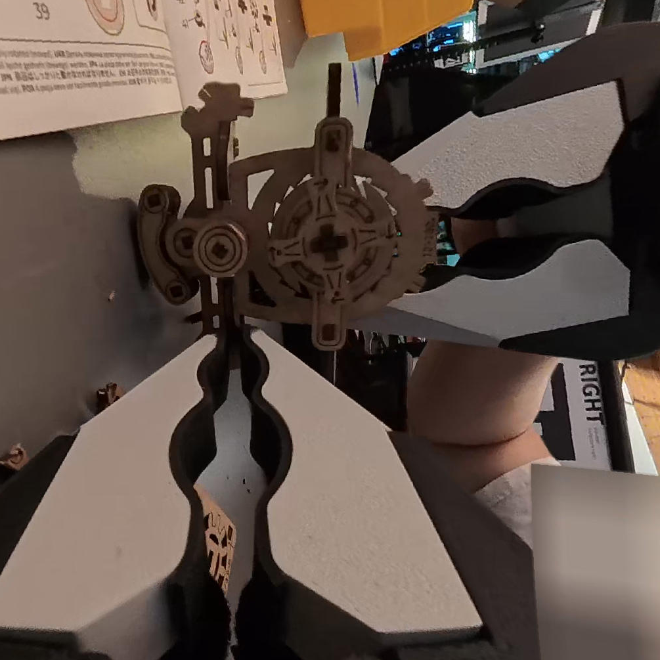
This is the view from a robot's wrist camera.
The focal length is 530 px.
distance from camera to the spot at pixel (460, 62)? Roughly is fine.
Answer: Around 2.10 m.
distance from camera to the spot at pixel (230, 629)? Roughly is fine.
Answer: Around 0.18 m.
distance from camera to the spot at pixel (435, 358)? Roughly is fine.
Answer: Around 0.35 m.
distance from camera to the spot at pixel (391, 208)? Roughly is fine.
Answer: Around 0.14 m.
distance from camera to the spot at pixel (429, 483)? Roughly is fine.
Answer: Around 0.09 m.
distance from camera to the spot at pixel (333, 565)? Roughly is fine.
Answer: Around 0.07 m.
